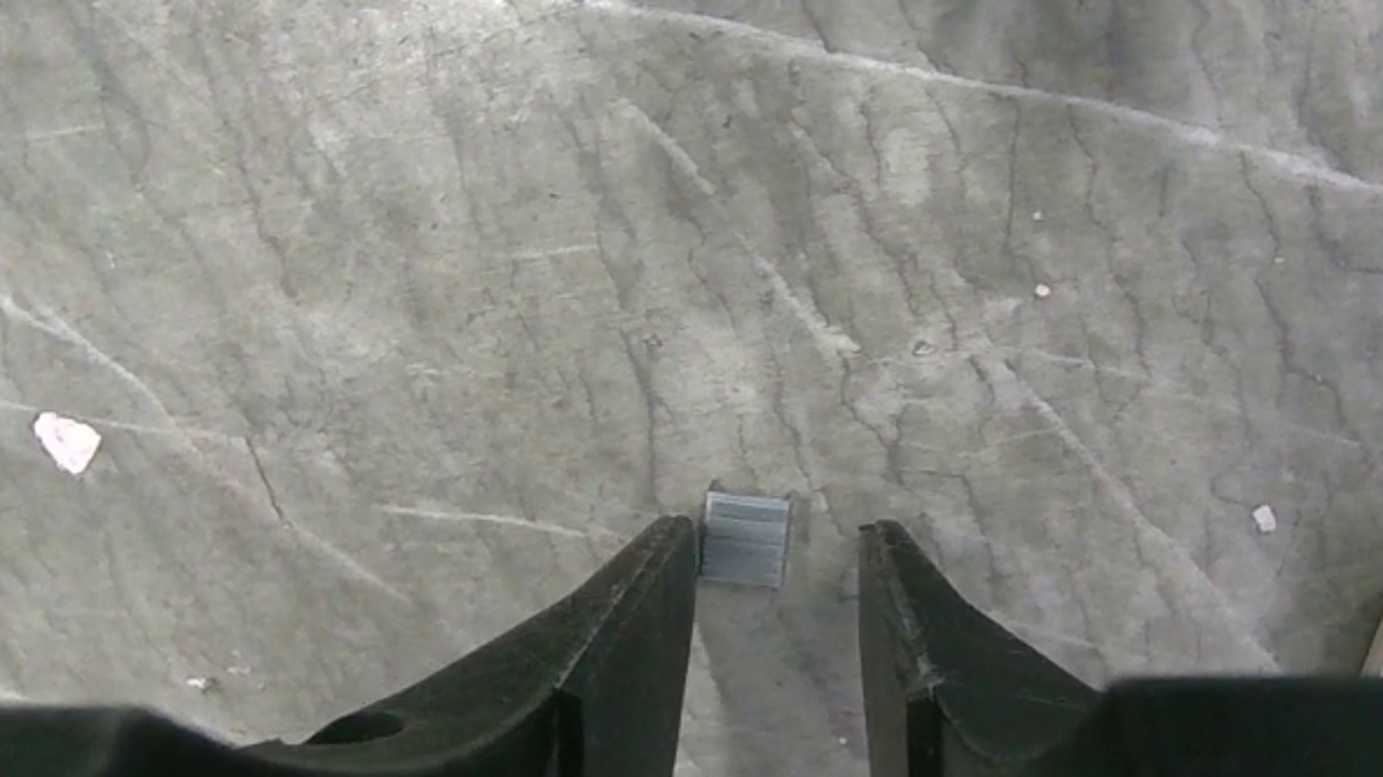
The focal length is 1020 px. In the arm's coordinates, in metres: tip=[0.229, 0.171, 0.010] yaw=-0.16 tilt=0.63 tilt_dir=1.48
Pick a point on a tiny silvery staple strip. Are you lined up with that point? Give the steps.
Tiny silvery staple strip: at (742, 534)
Going straight down, the gripper lands at: (777, 534)
Gap right in the image ~ -0.006 m
Gap up in the image ~ -0.001 m
Image right, in the arm's axes = (cos(yaw), sin(yaw)) = (cos(-0.16), sin(-0.16)) = (0.987, -0.159)
Image up, in the arm's axes = (-sin(yaw), cos(yaw)) = (0.159, 0.987)
Move = gap right * image right + gap up * image up = -0.006 * (0.987, -0.159) + (-0.001) * (0.159, 0.987) = (-0.006, 0.000) m
Target = tip + move = (0.229, 0.171) + (-0.006, 0.000) = (0.223, 0.171) m
Distance to move = sqrt((-0.006)**2 + 0.000**2) = 0.006 m
Lined up (within 0.02 m)? 0.006 < 0.02, so yes
